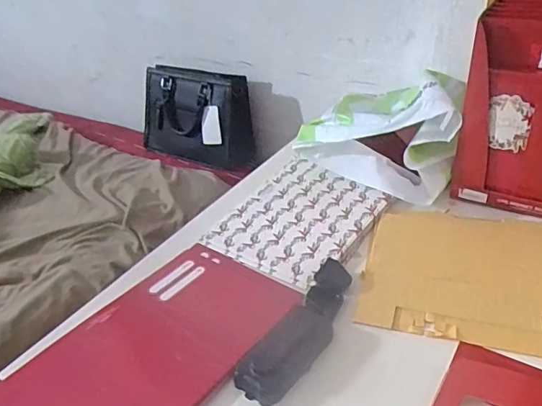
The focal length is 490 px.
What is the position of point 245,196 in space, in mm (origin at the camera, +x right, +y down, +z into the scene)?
(-37, -10, 710)

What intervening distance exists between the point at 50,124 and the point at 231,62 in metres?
0.530

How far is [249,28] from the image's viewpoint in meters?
1.047

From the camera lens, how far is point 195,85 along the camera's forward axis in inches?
41.91

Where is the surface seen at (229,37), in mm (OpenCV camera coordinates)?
(-92, -371, 1085)

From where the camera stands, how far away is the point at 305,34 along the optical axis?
3.203 ft

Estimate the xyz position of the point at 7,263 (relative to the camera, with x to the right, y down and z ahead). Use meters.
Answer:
(-0.441, 0.102, 0.819)

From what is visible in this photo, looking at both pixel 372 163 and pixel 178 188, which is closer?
pixel 372 163

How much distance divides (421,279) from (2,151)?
0.918 m

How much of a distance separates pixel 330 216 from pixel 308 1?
20.14 inches

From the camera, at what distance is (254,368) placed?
1.487 feet

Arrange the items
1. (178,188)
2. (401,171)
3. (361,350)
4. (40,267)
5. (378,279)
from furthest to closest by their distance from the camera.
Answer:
(178,188) > (40,267) > (401,171) > (378,279) > (361,350)

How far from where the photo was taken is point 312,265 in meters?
0.579

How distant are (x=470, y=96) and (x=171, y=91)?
696 mm

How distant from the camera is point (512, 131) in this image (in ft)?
1.924

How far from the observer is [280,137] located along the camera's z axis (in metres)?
1.085

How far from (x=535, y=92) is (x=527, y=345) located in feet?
0.941

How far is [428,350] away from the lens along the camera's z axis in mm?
474

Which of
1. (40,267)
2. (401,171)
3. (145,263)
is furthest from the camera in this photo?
(40,267)

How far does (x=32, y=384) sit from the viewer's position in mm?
485

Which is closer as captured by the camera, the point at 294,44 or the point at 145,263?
the point at 145,263

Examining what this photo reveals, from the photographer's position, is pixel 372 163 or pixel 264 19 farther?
pixel 264 19

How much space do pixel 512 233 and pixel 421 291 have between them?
6.60 inches
